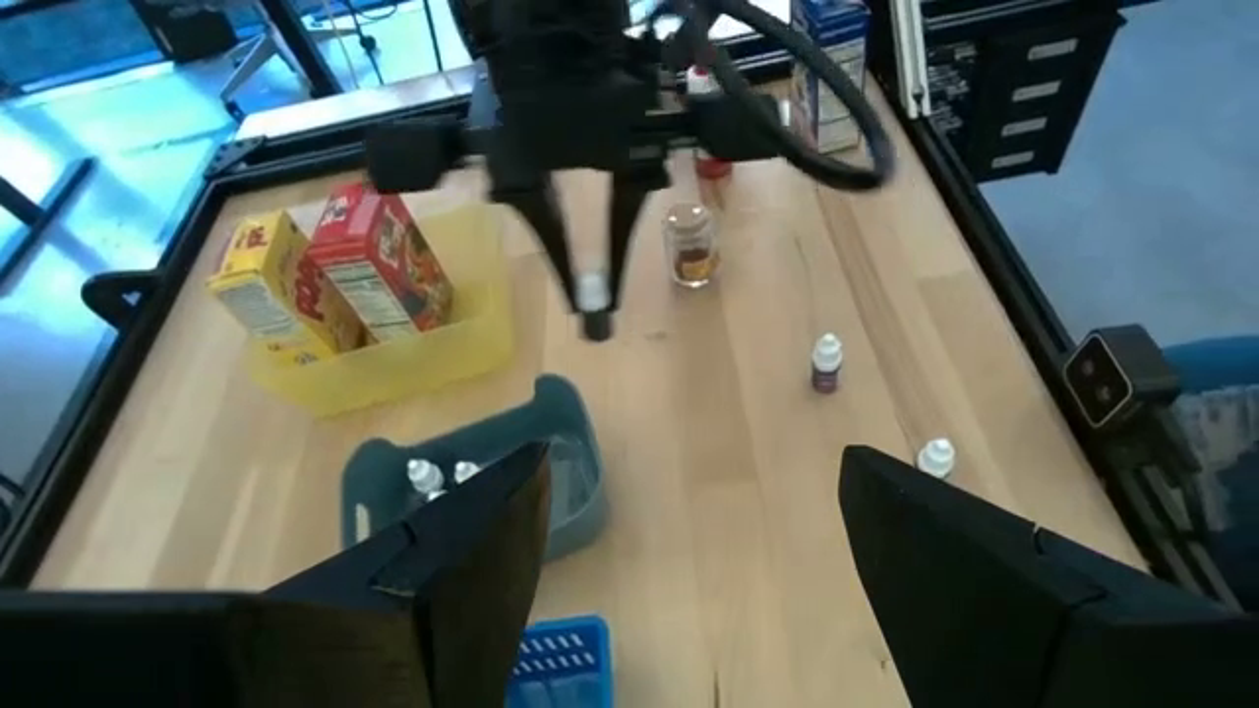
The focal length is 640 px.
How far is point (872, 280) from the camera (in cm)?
47.8
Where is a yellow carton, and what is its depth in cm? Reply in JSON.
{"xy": [272, 288], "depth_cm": 42.6}
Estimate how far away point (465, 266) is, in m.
0.54
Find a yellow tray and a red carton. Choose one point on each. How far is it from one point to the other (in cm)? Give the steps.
Yellow tray: at (396, 370), depth ≈ 46.1 cm
Red carton: at (374, 256), depth ≈ 42.8 cm
Gap across the image ≈ 7.8 cm
Depth gap = 46.1 − 42.8 = 3.3 cm
Total distance = √(gap across the image² + depth gap²) = √(7.8² + 3.3²) = 8.5 cm
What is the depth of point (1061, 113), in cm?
68.4
